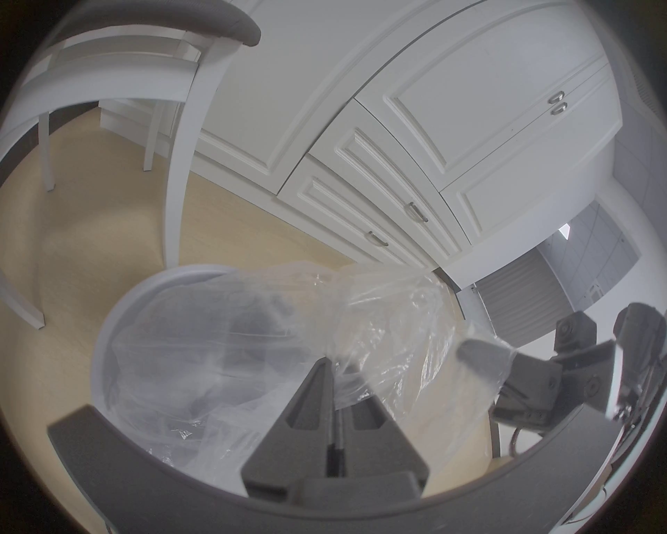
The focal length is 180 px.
Question: Checking: how far is pixel [394, 224] from my camera right now?
Answer: 24.8 inches

Question: please estimate depth for pixel [404, 186]
Answer: 19.8 inches

Question: Camera distance of pixel [183, 165]?
Answer: 5.9 inches

Question: distance from camera to pixel [337, 257]?
Answer: 29.4 inches

Question: Tell me if pixel [210, 219] is farther away than pixel [395, 225].
Answer: No

Question: How far is pixel [183, 165] from pixel [395, 225]?
Answer: 24.8 inches

Question: Can you tell how far pixel [333, 232] is from the camera?
Answer: 26.8 inches

